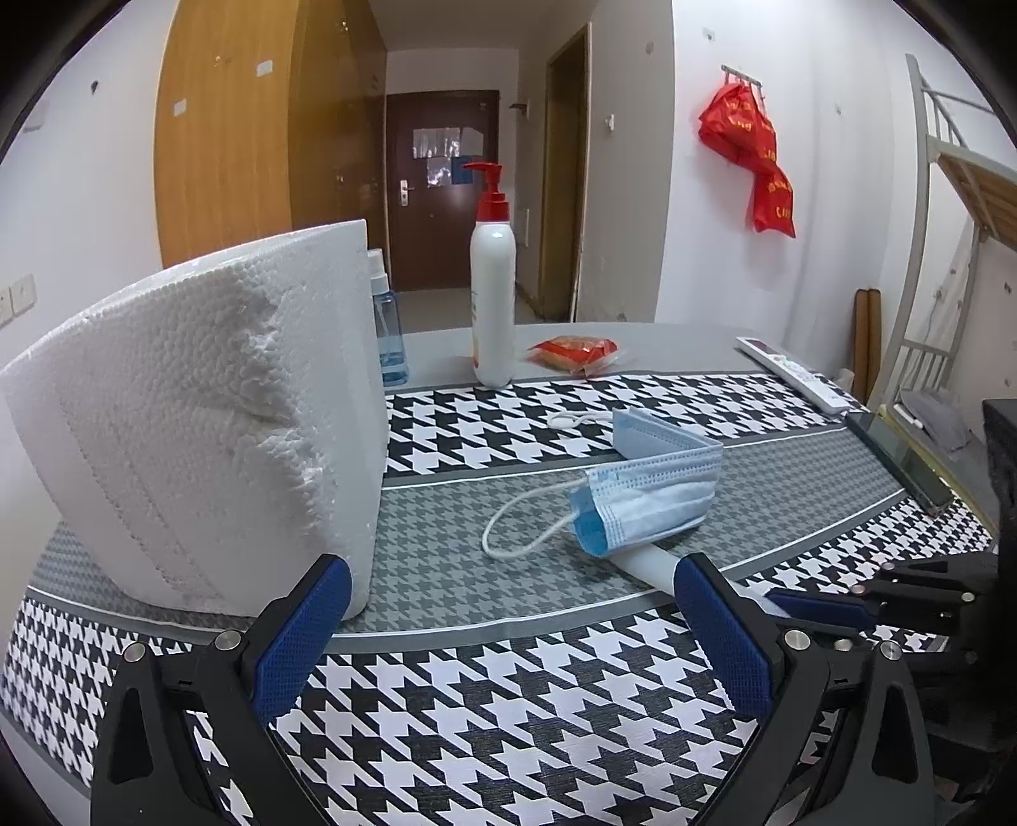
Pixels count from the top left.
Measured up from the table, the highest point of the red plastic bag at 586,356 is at 0.028 m.
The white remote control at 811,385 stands 0.020 m high.
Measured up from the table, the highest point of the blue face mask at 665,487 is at 0.049 m.
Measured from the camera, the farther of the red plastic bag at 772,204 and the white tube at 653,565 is the red plastic bag.
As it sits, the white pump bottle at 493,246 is 0.158 m tall.
